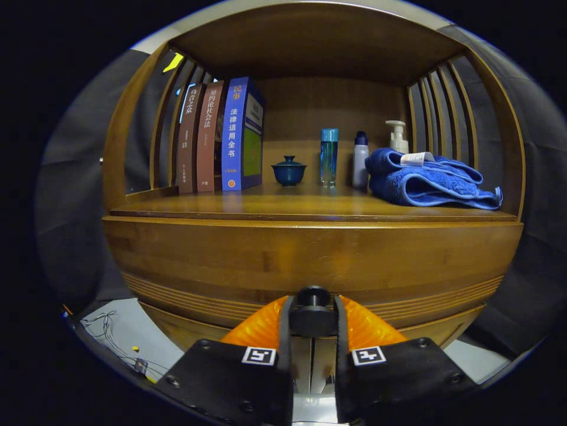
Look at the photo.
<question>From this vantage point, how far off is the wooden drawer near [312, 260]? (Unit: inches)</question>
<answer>5.5 inches</answer>
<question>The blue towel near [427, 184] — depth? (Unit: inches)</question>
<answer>6.6 inches</answer>
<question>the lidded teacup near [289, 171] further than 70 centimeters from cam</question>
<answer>No</answer>
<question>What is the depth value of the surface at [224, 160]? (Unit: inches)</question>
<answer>13.3 inches</answer>
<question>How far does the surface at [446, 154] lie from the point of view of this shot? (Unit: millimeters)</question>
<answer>278 millimeters</answer>
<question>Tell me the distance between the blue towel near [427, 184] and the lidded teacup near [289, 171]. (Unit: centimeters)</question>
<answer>26.6 centimeters</answer>
